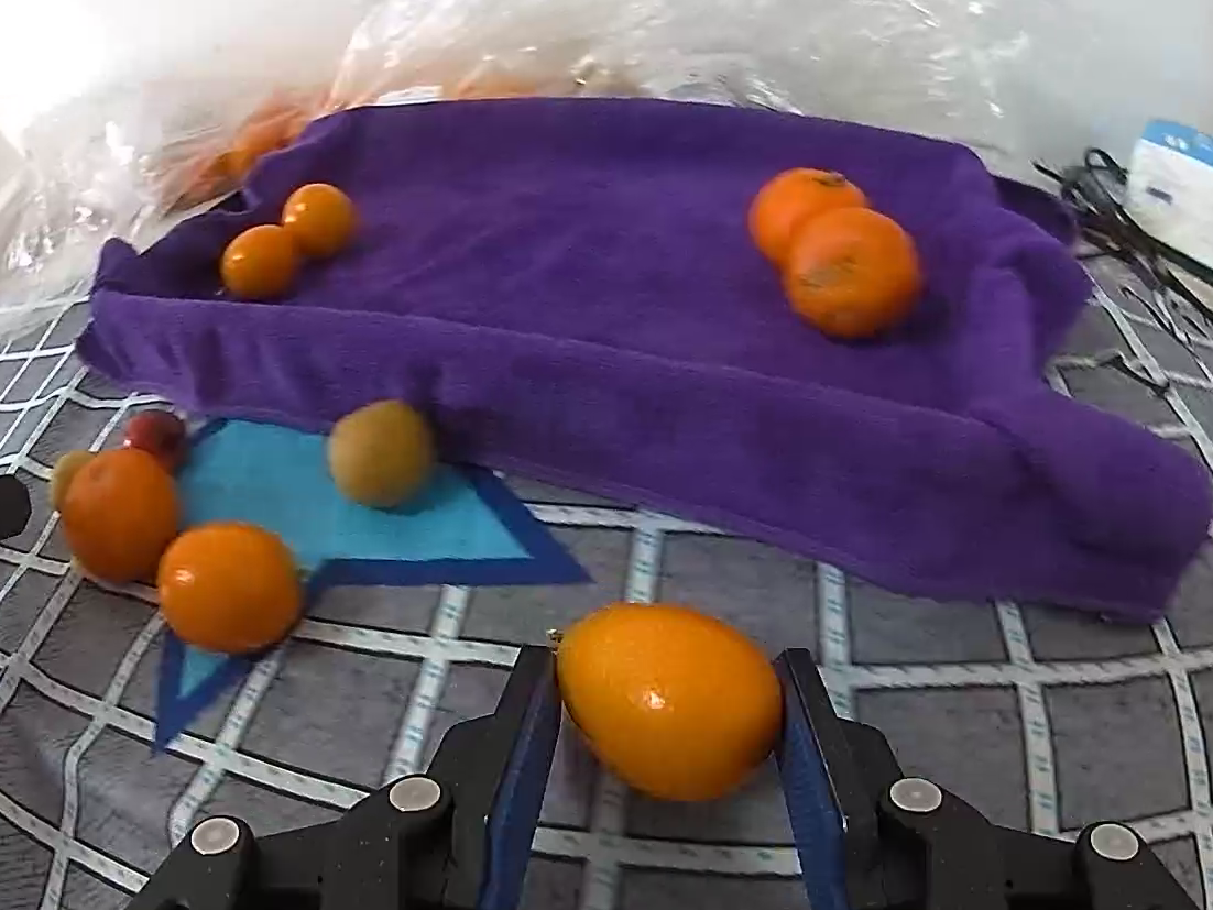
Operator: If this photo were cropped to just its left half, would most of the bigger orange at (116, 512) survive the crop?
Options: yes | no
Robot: yes
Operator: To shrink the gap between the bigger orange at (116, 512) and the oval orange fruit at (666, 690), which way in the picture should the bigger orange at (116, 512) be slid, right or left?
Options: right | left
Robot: right
